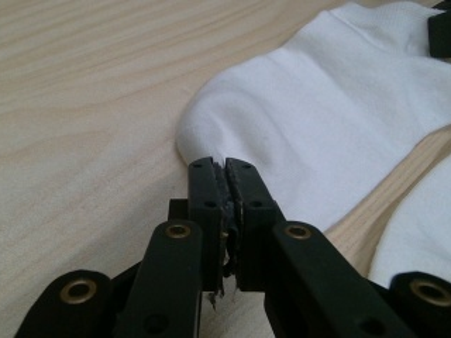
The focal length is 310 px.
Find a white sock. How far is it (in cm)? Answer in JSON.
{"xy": [320, 110], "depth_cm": 13.7}
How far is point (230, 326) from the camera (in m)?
0.097
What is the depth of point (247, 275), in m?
0.075
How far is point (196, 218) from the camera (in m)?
0.074
